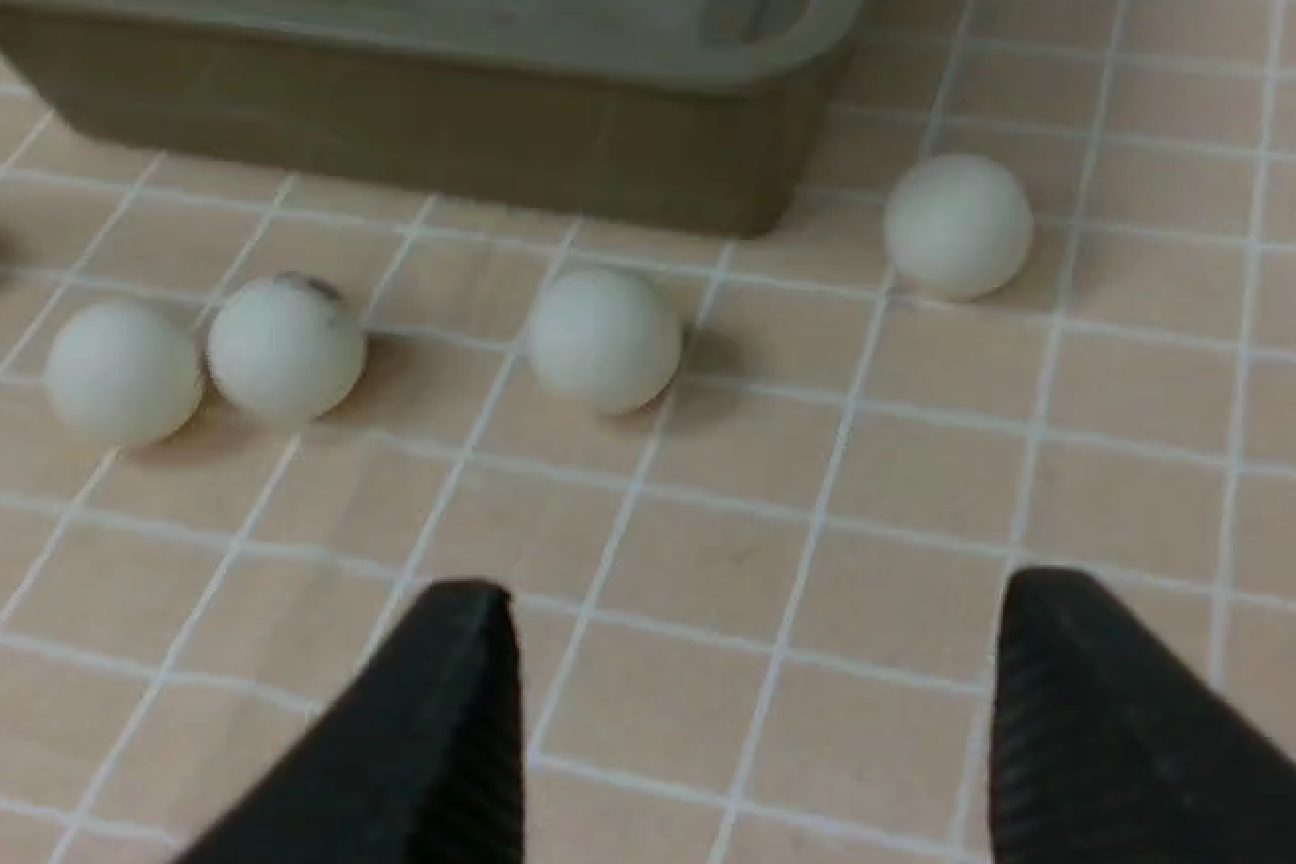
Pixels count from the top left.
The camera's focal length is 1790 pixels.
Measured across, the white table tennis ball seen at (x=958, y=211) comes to 39 millimetres.
